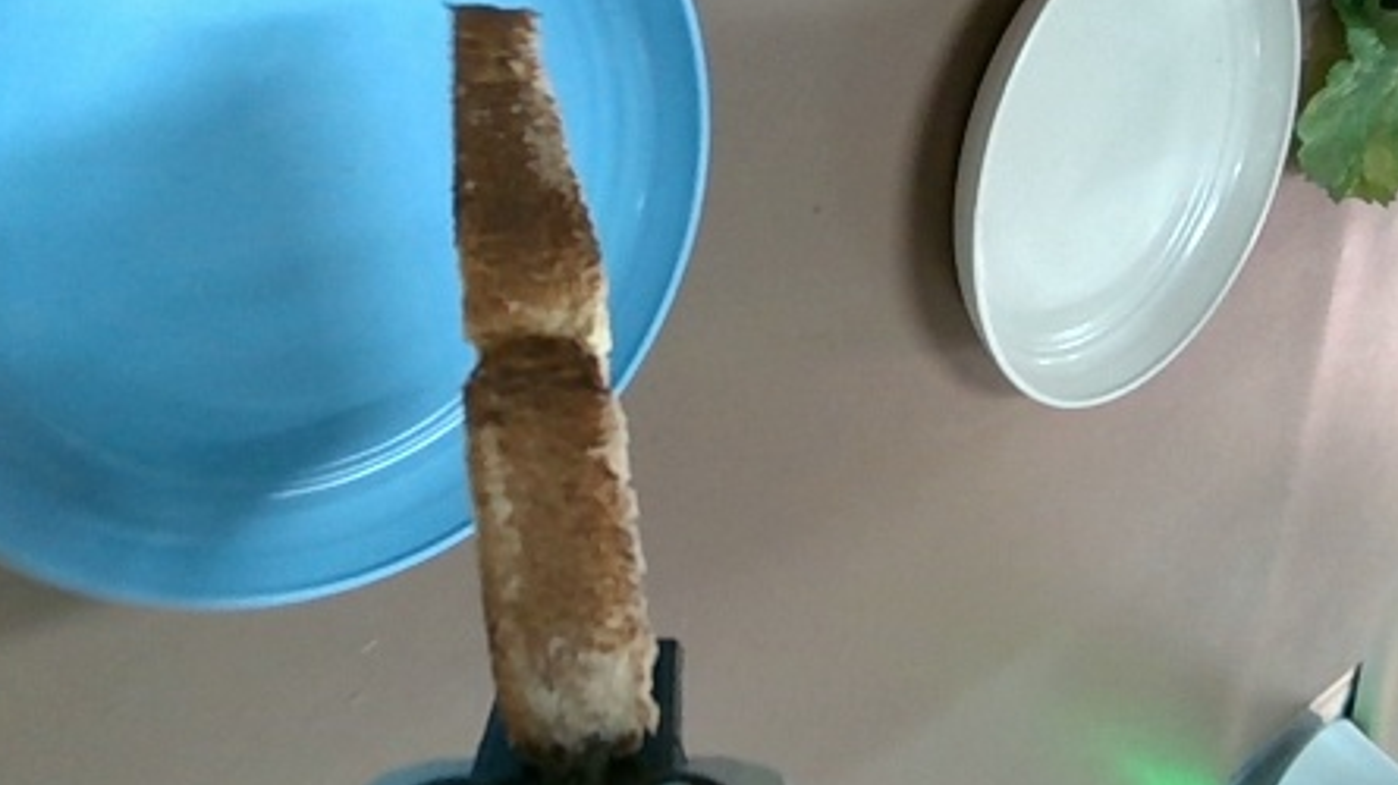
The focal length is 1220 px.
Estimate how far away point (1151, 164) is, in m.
0.496
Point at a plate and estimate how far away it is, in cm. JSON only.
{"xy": [114, 130], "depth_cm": 24.9}
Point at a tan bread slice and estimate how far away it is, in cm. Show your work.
Pixel: (548, 434)
Edges: (476, 492), (626, 471)
Apparent span = √((626 − 476)² + (492 − 471)²) = 151 px
Actual span ≈ 1.6 cm
Depth = focal length × actual span ÷ apparent span = 1220 × 1.6 ÷ 151 = 12.9 cm
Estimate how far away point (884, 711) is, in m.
0.508
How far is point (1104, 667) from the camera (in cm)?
61.9
